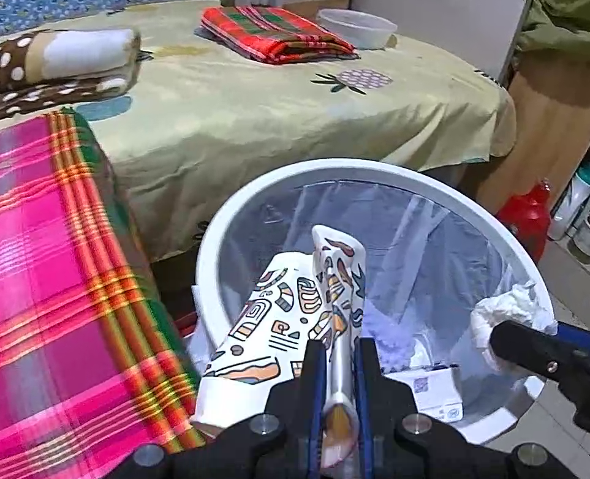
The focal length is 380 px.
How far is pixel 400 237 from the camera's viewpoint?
0.335 metres

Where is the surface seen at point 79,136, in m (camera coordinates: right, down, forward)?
(-0.212, -0.100, 0.316)

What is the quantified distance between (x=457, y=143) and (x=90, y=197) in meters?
0.742

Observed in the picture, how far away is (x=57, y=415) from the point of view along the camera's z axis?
140 mm

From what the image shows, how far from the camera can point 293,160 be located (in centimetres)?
57.2

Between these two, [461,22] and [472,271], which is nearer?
[472,271]

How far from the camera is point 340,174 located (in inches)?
12.30

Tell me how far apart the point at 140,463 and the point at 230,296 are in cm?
17.2

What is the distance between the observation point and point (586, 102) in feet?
2.326

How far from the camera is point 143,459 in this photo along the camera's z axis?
0.064 m

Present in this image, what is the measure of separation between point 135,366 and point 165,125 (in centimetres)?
39.9

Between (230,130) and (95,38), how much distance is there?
11.99 inches

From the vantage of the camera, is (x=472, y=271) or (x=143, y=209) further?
(x=143, y=209)

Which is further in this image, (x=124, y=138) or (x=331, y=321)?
(x=124, y=138)

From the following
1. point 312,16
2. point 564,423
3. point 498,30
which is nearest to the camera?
point 564,423

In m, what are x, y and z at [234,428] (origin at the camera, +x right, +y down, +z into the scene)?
(-0.014, 0.042, 0.077)

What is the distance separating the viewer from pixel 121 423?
146 millimetres

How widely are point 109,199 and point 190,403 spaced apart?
0.586 feet

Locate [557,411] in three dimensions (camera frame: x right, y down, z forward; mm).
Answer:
(597, 400, 653)

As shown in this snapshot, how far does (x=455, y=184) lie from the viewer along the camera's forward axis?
99.1 centimetres

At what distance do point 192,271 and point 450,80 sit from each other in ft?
2.305

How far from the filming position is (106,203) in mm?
258

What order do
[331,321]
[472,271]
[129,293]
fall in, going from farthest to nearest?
[472,271]
[129,293]
[331,321]
